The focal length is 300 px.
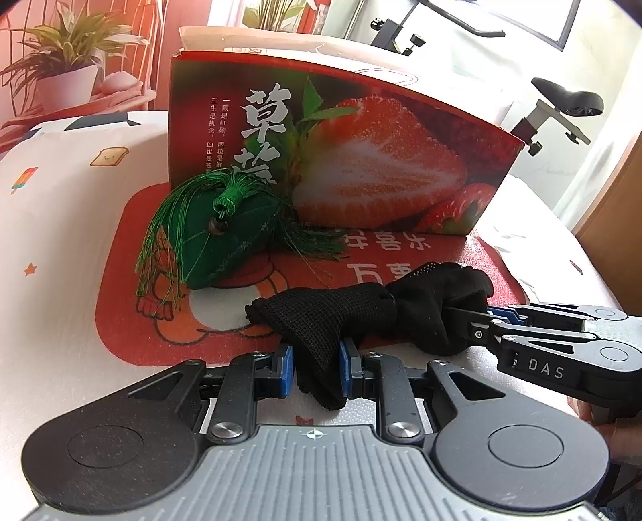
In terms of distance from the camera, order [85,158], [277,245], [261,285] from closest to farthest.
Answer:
[261,285] → [277,245] → [85,158]

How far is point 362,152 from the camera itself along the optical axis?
7.89 inches

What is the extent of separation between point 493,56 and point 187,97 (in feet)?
4.034

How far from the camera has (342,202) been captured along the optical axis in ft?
0.764

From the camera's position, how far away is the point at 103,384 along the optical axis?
123 millimetres

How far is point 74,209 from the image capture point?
0.196 meters

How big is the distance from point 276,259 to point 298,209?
4.4cm

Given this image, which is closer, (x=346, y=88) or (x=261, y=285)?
(x=346, y=88)

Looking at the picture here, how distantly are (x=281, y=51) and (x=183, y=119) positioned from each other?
0.072 meters

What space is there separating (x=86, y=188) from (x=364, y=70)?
0.855 ft

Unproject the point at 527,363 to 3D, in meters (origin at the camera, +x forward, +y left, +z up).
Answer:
(0.125, -0.114, -0.050)

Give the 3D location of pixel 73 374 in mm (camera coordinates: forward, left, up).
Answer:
(120, 135, -58)

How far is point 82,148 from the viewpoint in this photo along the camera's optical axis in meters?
0.260

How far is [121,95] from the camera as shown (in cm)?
47.5

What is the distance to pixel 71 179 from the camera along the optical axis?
220 mm

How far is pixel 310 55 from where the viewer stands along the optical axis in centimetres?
15.0

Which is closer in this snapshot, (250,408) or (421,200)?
(250,408)

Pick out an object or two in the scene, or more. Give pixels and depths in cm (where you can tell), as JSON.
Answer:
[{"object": "red mat", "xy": [461, 249], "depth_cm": 29.1}, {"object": "black knit glove", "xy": [361, 308], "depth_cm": 15.4}, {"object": "strawberry box", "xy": [361, 160], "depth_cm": 20.5}, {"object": "white patterned tablecloth", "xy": [60, 200]}, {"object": "green tasselled pouch", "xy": [212, 240], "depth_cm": 15.9}]
